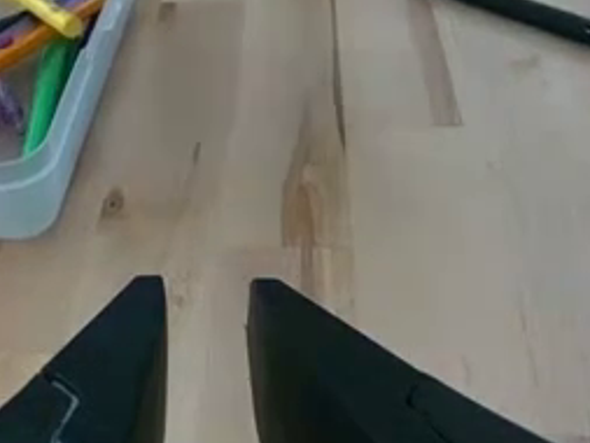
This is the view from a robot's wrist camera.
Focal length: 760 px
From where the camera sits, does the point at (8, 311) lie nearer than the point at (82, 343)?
No
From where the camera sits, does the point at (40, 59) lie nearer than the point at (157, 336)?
No
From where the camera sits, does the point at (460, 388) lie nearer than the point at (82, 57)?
Yes
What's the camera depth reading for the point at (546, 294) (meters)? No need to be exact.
0.24
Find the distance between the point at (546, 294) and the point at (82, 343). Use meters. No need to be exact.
0.19
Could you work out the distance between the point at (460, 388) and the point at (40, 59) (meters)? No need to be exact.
0.23
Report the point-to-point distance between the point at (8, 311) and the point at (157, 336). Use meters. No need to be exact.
0.17
